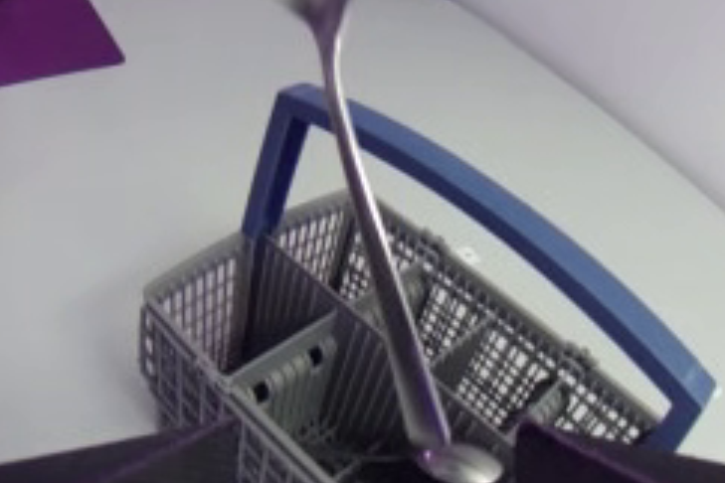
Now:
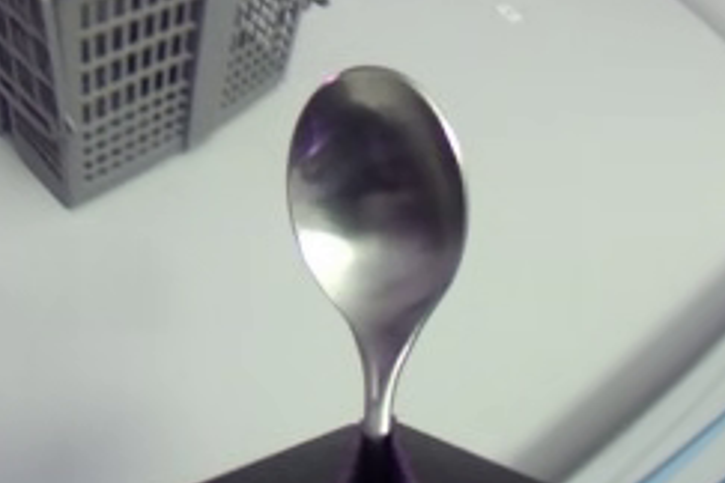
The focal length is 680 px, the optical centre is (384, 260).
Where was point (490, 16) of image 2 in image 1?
hidden
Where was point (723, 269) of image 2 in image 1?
out of view
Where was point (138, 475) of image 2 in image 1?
out of view
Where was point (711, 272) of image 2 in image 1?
out of view
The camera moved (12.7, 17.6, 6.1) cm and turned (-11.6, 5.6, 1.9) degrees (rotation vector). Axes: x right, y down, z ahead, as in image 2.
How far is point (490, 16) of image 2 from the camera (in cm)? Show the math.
Same point in image 1: hidden, so can't triangulate
Estimated depth ≈ 47.1 cm
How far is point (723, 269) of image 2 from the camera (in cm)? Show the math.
Same point in image 1: out of view, so can't triangulate
Estimated depth ≈ 38.0 cm
